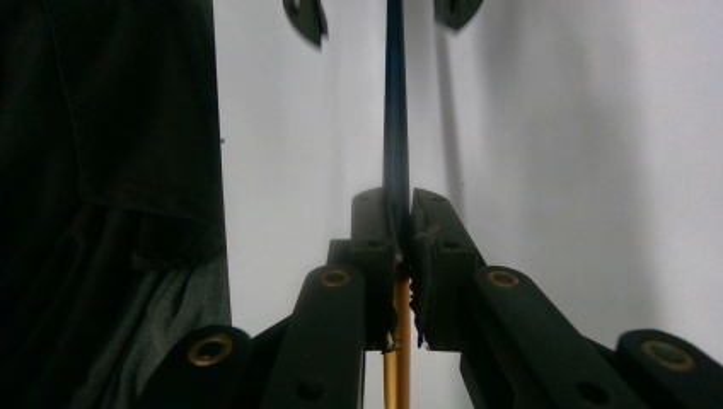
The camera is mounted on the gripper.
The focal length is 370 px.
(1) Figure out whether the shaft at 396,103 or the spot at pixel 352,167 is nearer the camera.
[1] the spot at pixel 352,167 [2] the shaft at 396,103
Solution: [2] the shaft at 396,103
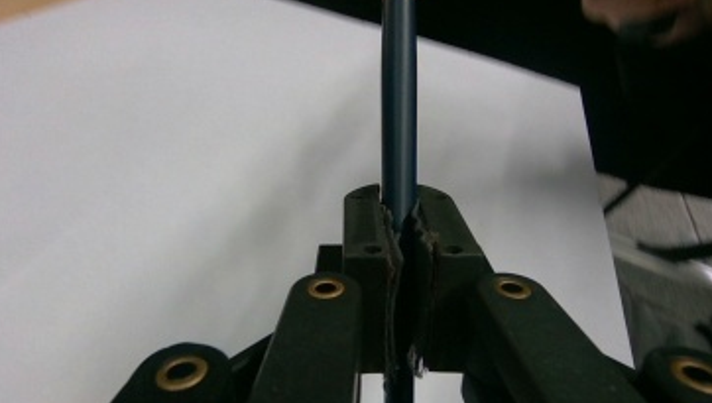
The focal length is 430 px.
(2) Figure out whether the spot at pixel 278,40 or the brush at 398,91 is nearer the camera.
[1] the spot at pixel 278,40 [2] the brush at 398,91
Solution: [2] the brush at 398,91
